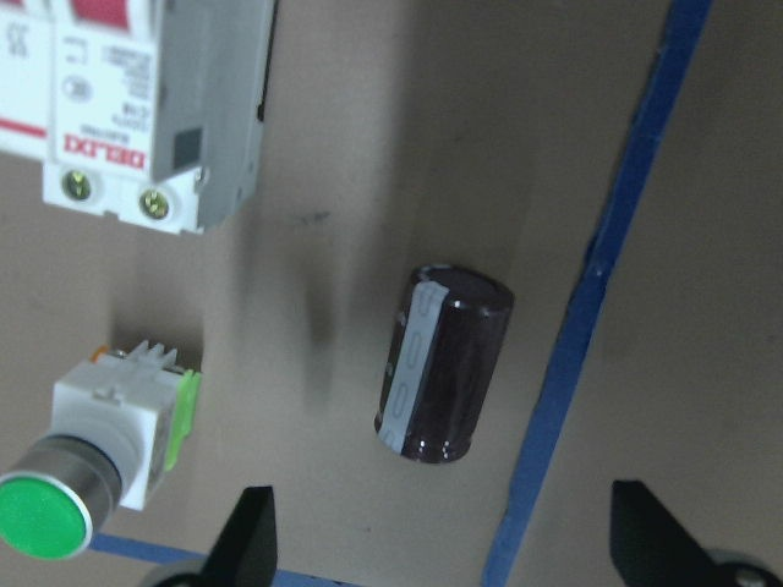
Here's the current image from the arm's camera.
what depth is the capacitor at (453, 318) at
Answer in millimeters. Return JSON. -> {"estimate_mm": 149}
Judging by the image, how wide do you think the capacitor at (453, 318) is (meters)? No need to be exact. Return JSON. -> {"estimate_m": 0.03}
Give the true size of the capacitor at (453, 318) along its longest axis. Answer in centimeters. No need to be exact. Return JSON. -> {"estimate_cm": 6}
